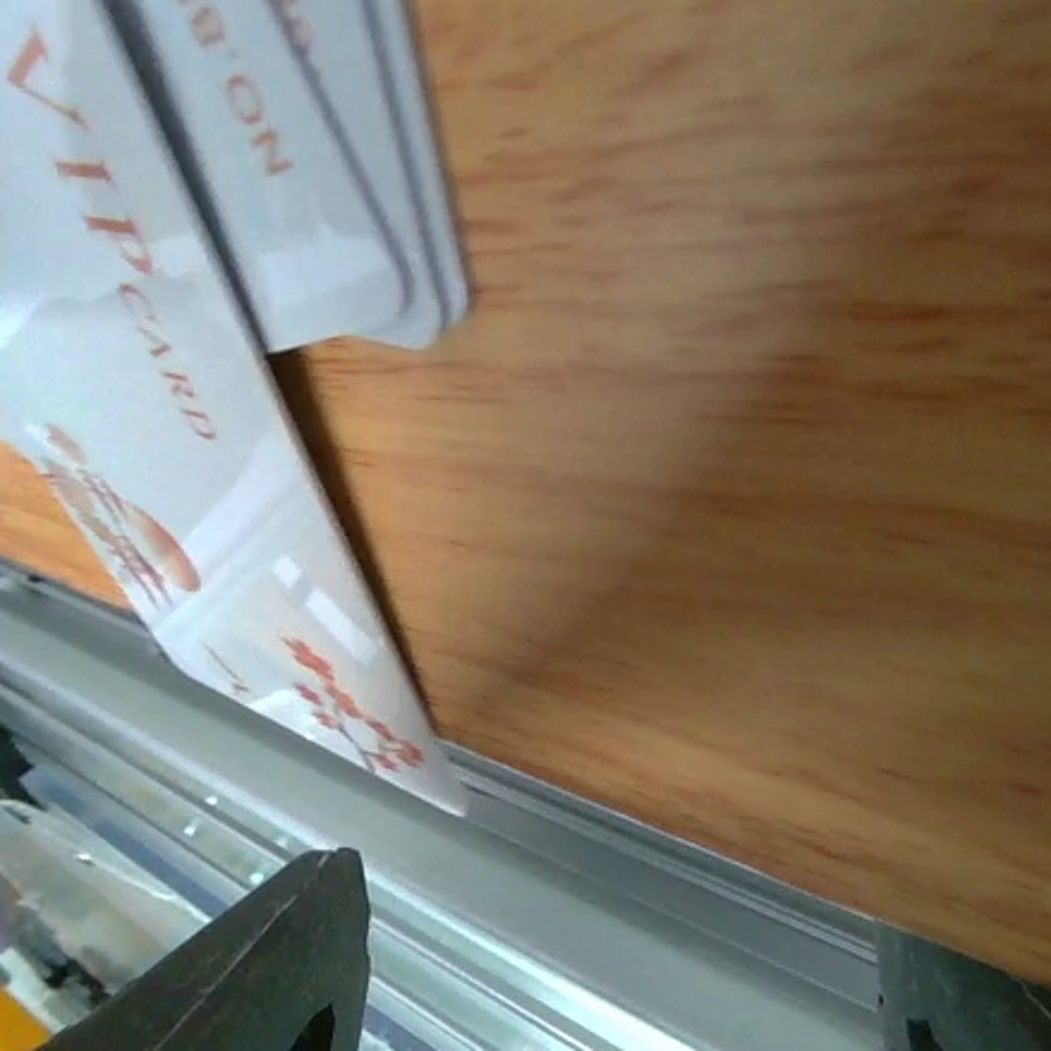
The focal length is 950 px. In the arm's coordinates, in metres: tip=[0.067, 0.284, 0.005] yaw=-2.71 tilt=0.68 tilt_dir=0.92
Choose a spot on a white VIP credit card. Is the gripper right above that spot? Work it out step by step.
White VIP credit card: pixel (39, 276)
Where the gripper would land: (621, 901)
Offset right in the image ≈ -0.061 m
Offset up in the image ≈ 0.052 m
Image right, in the arm's axes = (cos(yaw), sin(yaw)) = (cos(-2.71), sin(-2.71)) = (-0.908, -0.418)
Image up, in the arm's axes = (-sin(yaw), cos(yaw)) = (0.418, -0.908)
Move = offset right × image right + offset up × image up = -0.061 × (-0.908, -0.418) + 0.052 × (0.418, -0.908) = (0.077, -0.022) m
Goal = tip + move = (0.067, 0.284) + (0.077, -0.022) = (0.144, 0.262) m
Distance to move = √(0.077² + (-0.022)²) = 0.080 m
Lined up (within 0.02 m)? 0.080 ≥ 0.02, so no
